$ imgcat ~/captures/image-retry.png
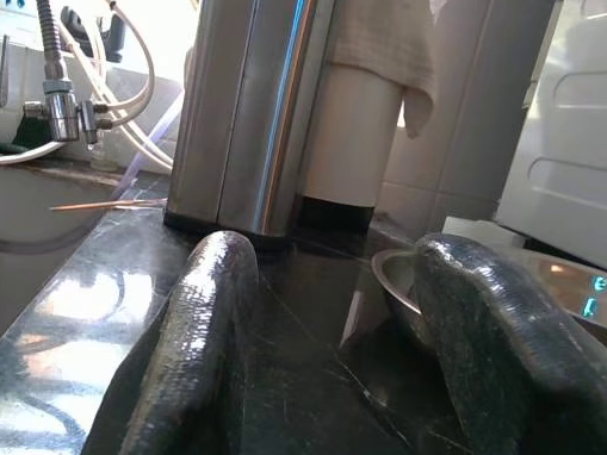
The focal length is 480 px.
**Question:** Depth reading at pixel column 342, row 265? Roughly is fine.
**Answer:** 40 centimetres.

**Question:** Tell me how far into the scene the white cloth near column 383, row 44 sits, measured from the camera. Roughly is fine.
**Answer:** 48 centimetres.

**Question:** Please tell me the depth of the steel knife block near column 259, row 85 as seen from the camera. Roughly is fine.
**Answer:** 37 centimetres.

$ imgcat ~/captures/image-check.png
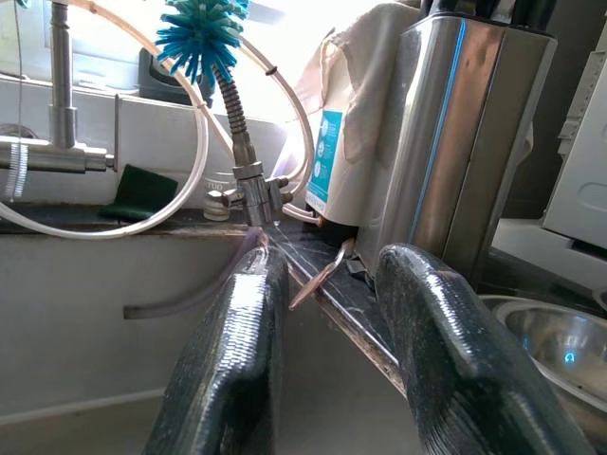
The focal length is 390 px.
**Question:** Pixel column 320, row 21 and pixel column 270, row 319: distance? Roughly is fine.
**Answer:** 50 centimetres.

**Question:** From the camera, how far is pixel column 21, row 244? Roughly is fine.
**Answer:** 37 centimetres.

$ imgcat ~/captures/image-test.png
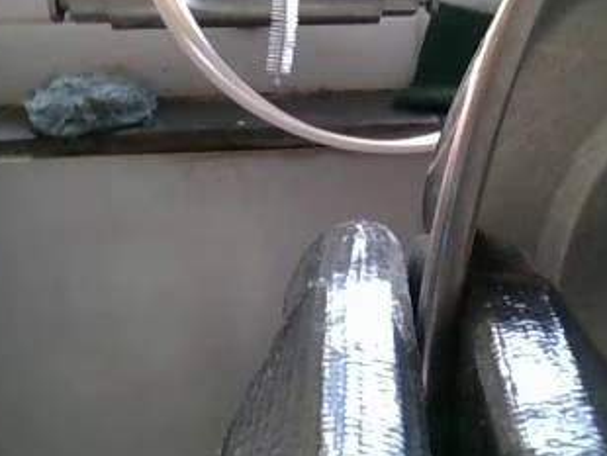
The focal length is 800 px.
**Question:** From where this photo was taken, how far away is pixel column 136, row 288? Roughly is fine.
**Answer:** 43 centimetres.

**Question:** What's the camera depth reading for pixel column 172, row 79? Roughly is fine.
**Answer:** 42 centimetres.

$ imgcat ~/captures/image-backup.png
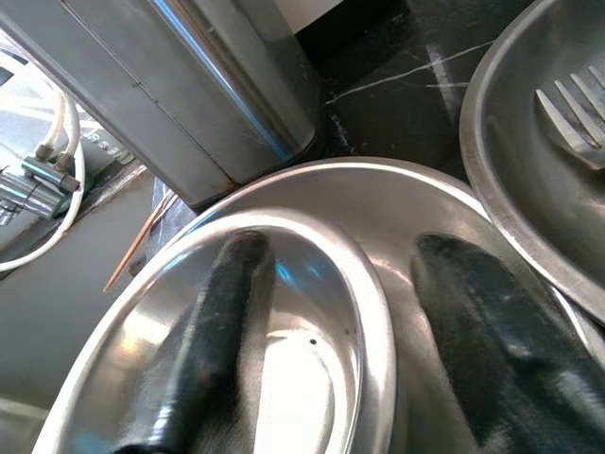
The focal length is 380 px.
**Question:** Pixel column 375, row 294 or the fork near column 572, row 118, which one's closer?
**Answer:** Pixel column 375, row 294.

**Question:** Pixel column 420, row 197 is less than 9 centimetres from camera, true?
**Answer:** No.

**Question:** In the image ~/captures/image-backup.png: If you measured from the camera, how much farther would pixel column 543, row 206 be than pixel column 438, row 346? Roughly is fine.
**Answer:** 3 centimetres.

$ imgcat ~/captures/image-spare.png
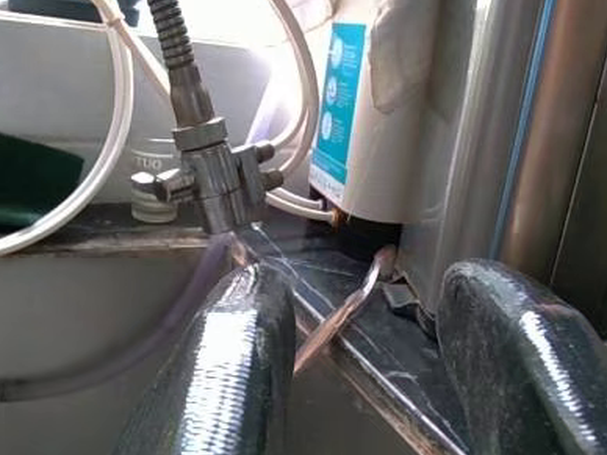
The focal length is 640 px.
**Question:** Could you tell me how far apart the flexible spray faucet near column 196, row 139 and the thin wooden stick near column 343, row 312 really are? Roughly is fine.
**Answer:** 12 centimetres.

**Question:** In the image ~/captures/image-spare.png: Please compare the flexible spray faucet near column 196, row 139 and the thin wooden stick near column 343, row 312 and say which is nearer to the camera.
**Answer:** The flexible spray faucet.

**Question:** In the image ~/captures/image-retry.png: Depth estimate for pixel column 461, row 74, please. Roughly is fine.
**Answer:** 67 centimetres.

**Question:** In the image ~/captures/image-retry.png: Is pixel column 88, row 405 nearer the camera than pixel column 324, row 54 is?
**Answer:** Yes.

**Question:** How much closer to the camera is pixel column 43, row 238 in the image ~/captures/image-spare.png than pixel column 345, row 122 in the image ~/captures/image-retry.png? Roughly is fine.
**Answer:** 9 centimetres.

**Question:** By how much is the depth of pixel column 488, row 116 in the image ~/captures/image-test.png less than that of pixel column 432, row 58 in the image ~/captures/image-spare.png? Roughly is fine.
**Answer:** 29 centimetres.

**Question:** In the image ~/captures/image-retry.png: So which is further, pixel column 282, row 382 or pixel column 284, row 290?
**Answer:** Pixel column 284, row 290.

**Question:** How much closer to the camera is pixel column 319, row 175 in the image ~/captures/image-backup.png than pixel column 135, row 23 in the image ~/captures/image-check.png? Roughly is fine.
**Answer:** 18 centimetres.

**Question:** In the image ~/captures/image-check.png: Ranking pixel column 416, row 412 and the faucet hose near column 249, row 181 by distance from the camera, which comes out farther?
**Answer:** The faucet hose near column 249, row 181.

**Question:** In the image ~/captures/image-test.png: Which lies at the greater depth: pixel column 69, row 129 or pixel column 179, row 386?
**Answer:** Pixel column 179, row 386.

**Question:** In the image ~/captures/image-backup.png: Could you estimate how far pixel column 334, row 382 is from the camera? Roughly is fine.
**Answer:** 13 centimetres.

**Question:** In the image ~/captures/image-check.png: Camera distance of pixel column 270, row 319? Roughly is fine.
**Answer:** 7 centimetres.

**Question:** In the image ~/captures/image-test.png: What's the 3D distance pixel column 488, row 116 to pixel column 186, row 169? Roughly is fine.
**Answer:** 35 centimetres.

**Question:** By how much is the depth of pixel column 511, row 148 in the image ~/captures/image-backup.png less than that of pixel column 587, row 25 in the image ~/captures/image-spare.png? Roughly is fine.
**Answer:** 15 centimetres.

